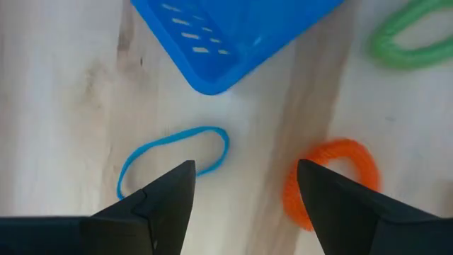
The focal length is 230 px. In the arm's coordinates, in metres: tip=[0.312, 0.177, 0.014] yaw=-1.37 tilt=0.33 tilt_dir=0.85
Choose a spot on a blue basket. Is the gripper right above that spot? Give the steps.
Blue basket: at (226, 35)
Where the gripper would land: (254, 158)
Gap right in the image ≈ -0.015 m
Gap up in the image ≈ 0.069 m
Image right, in the arm's axes = (cos(yaw), sin(yaw)) = (cos(-1.37), sin(-1.37)) = (0.199, -0.980)
Image up, in the arm's axes = (-sin(yaw), cos(yaw)) = (0.980, 0.199)
Move = gap right × image right + gap up × image up = -0.015 × (0.199, -0.980) + 0.069 × (0.980, 0.199) = (0.065, 0.028) m
Target = tip + move = (0.312, 0.177) + (0.065, 0.028) = (0.377, 0.205) m
Distance to move = √(0.065² + 0.028²) = 0.071 m
Lined up (within 0.02 m)? 0.071 ≥ 0.02, so no
